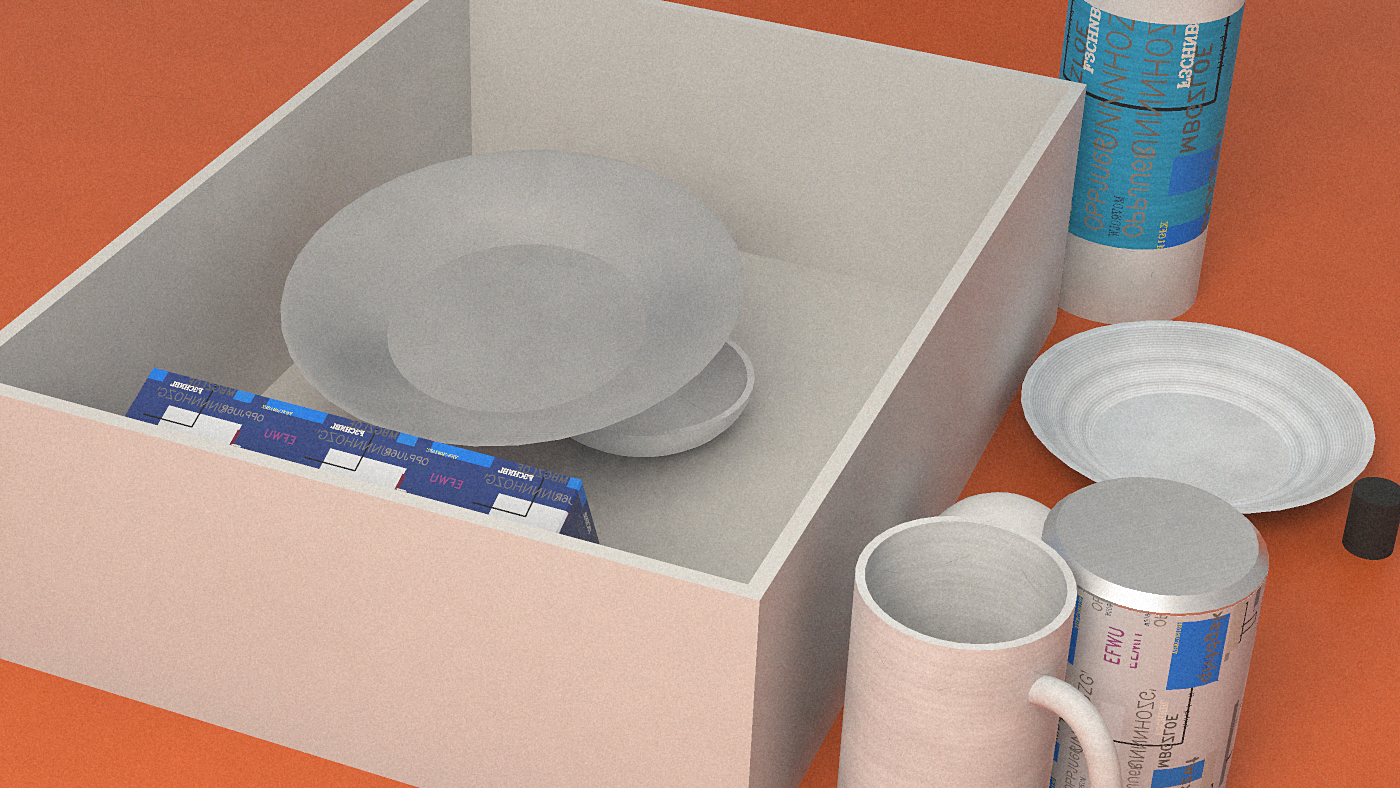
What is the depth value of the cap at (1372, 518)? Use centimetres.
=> roughly 98.9 cm
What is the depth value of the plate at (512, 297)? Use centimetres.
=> roughly 101.2 cm
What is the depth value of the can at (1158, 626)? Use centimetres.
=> roughly 79.5 cm
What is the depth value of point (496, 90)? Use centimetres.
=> roughly 119.2 cm
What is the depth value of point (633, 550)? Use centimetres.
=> roughly 98.3 cm
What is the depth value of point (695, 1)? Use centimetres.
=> roughly 143.3 cm
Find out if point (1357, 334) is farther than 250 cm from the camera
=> no
